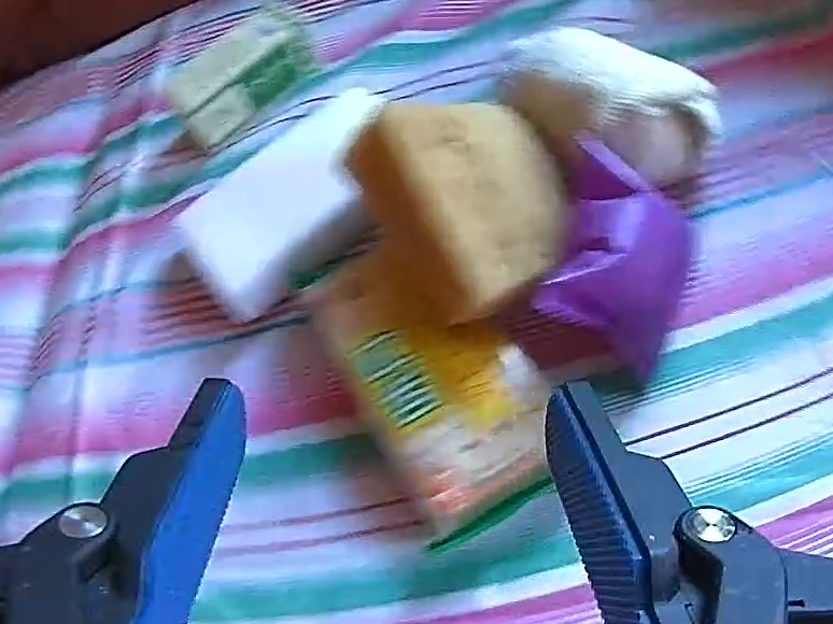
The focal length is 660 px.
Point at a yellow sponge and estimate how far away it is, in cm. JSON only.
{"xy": [462, 202], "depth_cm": 19.0}
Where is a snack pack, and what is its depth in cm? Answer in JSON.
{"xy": [451, 424], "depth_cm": 18.1}
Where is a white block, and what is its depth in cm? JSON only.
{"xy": [279, 213], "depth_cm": 23.7}
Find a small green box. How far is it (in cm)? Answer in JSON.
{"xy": [241, 79], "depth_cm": 28.6}
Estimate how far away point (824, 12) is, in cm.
25.5
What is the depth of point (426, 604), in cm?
16.7
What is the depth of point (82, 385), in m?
0.237
